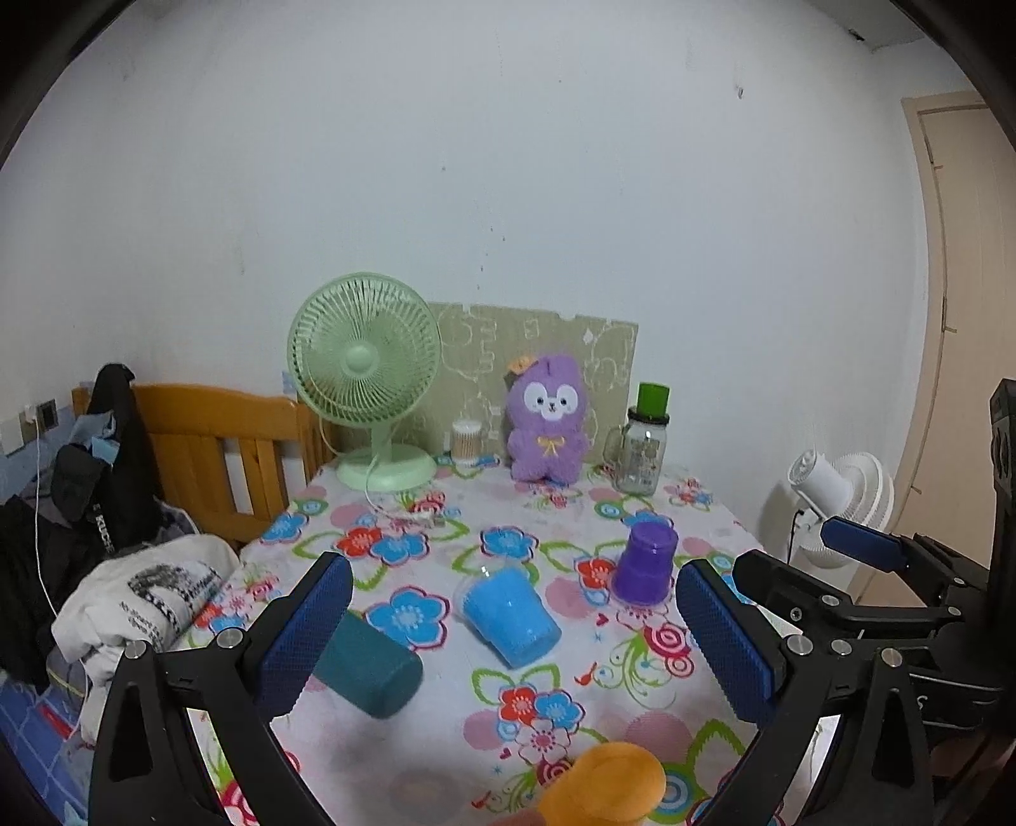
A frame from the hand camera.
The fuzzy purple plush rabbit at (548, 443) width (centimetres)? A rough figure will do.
12 cm
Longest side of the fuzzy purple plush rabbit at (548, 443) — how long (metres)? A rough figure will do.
0.22 m
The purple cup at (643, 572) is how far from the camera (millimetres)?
371 mm
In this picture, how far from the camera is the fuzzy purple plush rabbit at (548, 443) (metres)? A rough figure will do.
0.64 m
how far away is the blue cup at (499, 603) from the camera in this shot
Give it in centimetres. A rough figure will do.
31 cm
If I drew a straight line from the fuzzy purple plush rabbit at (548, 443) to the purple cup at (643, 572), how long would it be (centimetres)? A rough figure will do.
31 cm
